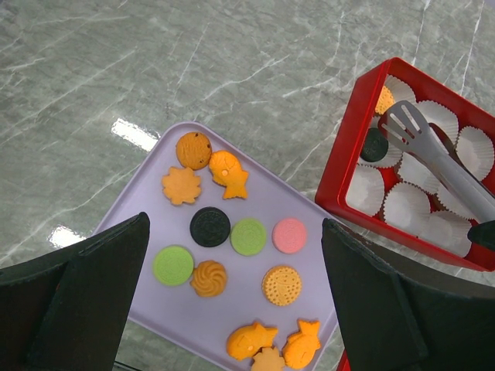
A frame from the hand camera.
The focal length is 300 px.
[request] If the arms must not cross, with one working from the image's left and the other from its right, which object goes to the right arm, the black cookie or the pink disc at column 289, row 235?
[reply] the black cookie
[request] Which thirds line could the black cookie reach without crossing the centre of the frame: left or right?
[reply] right
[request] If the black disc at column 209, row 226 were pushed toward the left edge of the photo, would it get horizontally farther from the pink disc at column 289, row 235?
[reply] yes
